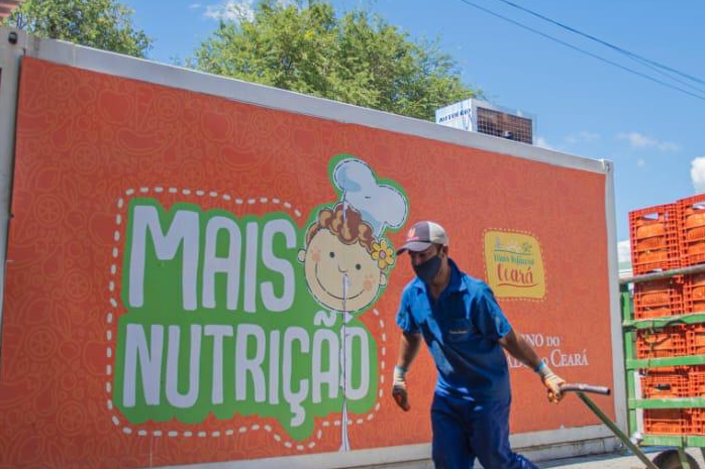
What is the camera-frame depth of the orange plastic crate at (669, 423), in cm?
586.3
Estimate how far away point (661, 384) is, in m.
5.93
